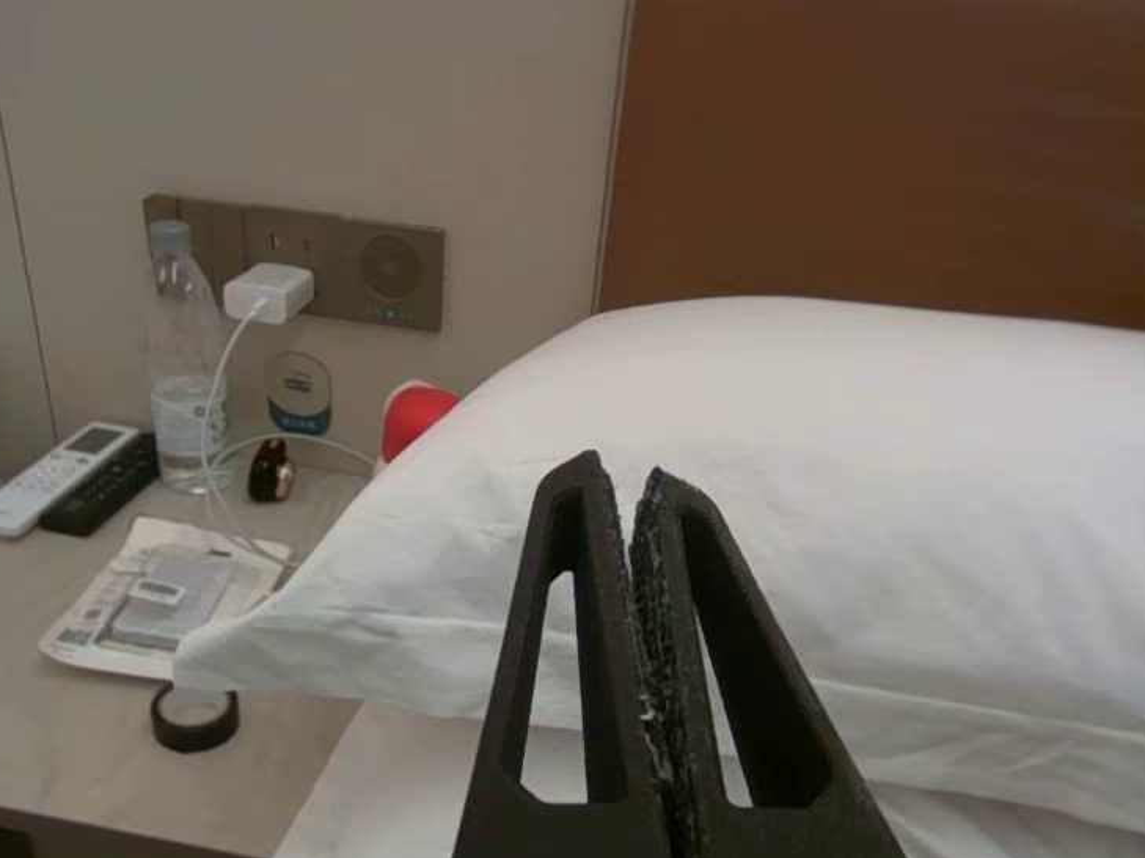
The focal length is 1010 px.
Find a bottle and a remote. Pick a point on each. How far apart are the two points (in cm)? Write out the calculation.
Bottle: at (186, 316), depth ≈ 93.1 cm
Remote: at (11, 509), depth ≈ 91.0 cm
Difference across the image ≈ 23.4 cm
Depth difference = 93.1 − 91.0 = 2.1 cm
Straight-line distance = √(difference across the image² + depth difference²) = √(23.4² + 2.1²) = 23.5 cm
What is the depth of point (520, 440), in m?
0.53
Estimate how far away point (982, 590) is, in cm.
47.2
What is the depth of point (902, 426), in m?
0.52
